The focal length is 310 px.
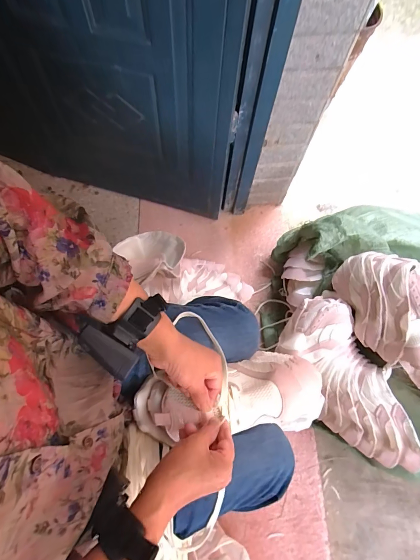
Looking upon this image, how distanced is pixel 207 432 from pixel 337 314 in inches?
18.59

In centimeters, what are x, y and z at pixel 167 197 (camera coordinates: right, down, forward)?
(-14.4, -26.3, 101.6)

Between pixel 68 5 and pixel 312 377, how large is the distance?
762 mm

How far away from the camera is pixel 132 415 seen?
0.43 metres

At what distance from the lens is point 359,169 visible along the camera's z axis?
165.1 centimetres

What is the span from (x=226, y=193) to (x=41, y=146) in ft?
1.86

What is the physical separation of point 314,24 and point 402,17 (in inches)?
72.94

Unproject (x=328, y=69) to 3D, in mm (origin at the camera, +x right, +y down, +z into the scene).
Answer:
(239, -431, 684)

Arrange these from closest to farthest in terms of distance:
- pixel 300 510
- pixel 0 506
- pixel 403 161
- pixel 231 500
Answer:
pixel 0 506
pixel 231 500
pixel 300 510
pixel 403 161

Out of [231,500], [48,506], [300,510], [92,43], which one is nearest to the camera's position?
[48,506]

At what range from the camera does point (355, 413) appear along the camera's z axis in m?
0.67

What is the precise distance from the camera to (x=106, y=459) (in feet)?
1.03

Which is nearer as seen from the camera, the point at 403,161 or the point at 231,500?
the point at 231,500

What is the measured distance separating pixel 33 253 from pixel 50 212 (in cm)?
4.1

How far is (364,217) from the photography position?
0.87 meters

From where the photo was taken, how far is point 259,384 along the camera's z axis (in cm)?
42.0

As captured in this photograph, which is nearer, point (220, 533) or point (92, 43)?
point (92, 43)

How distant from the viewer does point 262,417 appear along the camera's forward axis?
1.404 ft

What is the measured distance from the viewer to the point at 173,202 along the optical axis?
103.3 centimetres

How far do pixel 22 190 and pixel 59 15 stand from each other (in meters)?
0.54

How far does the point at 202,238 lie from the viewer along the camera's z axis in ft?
3.46

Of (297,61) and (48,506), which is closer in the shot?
(48,506)

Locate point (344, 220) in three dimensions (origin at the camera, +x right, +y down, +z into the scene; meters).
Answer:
(0.318, -0.140, 0.778)
